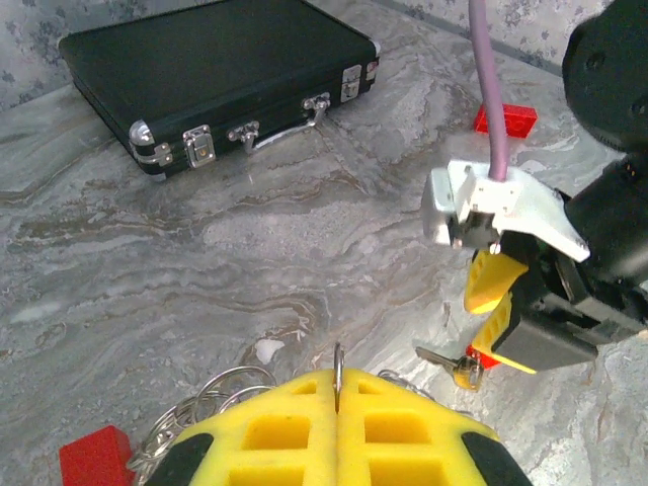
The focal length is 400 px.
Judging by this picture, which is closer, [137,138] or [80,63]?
[137,138]

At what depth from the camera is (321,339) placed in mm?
308

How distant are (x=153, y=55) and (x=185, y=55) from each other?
0.106 ft

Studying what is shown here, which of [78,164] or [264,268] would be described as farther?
[78,164]

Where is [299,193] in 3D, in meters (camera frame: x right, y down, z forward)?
(-0.030, -0.050, 0.399)

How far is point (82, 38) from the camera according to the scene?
41.3cm

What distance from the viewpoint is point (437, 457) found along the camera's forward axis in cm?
5.8

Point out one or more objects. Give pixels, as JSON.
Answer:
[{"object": "keyring", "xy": [337, 362]}]

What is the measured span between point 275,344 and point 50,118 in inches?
14.52

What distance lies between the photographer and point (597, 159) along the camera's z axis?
47.5 cm

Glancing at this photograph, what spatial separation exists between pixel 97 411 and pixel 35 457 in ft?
0.128

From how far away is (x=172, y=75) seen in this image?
1.268ft

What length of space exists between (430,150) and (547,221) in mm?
279

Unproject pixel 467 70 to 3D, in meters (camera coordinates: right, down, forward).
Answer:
(0.202, -0.253, 0.575)

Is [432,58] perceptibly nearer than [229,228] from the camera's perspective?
No

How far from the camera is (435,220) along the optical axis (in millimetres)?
200

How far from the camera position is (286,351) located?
300 mm

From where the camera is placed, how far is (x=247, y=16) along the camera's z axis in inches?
18.67
